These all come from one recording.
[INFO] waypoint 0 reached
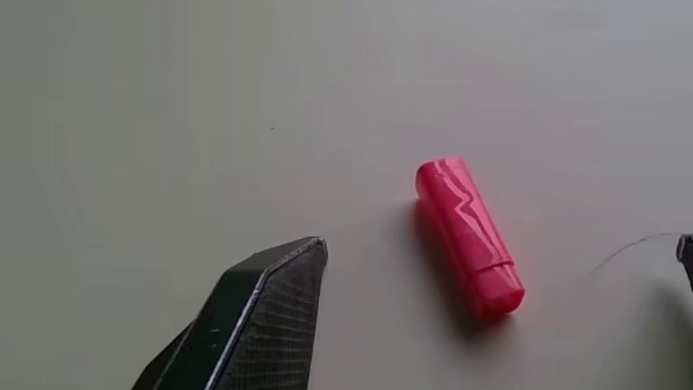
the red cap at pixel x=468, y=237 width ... 1.1 cm
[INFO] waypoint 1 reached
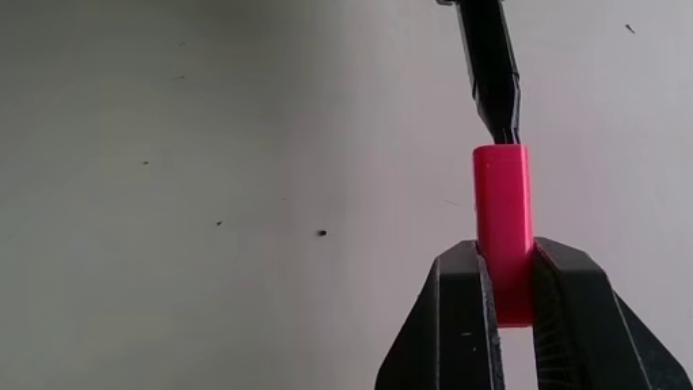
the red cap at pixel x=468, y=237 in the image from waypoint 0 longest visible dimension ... 3.4 cm
